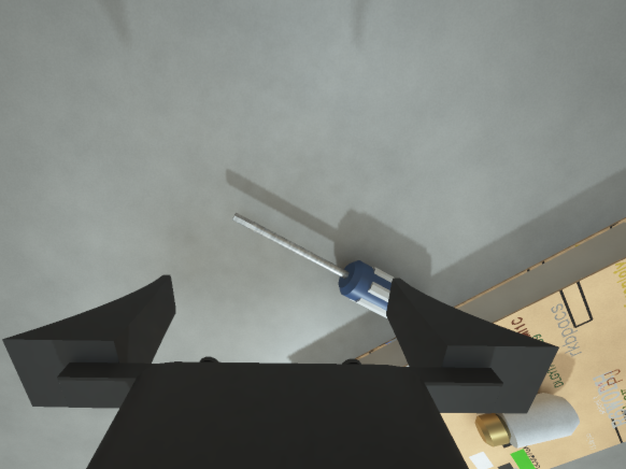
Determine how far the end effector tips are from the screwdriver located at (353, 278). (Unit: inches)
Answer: ~2.2 inches
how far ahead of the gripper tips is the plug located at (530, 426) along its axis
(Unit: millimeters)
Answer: ~16 millimeters
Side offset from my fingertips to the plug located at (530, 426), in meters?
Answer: 0.139 meters to the right
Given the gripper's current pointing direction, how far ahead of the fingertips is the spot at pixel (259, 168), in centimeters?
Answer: ~5.8 centimeters
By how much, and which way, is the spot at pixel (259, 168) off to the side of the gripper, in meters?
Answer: 0.011 meters to the left
